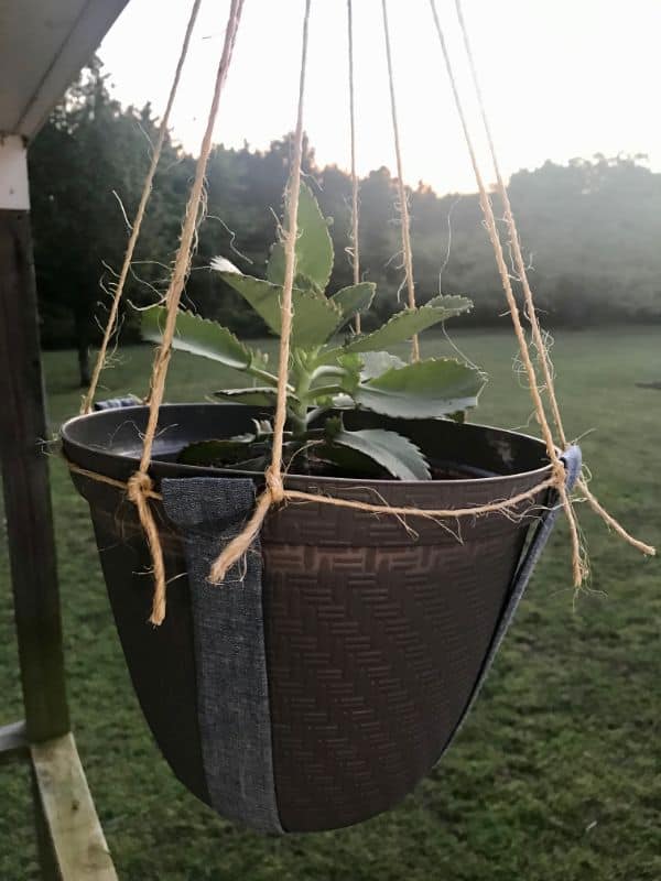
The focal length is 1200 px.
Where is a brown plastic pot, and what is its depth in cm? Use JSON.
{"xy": [326, 606], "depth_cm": 69.0}
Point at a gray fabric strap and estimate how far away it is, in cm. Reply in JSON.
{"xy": [227, 650], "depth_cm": 69.6}
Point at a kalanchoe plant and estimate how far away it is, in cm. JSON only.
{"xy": [327, 370], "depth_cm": 82.4}
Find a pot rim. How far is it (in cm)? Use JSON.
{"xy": [293, 476], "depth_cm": 65.1}
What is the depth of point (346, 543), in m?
0.669
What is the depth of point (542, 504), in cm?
75.4
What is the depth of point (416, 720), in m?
0.758
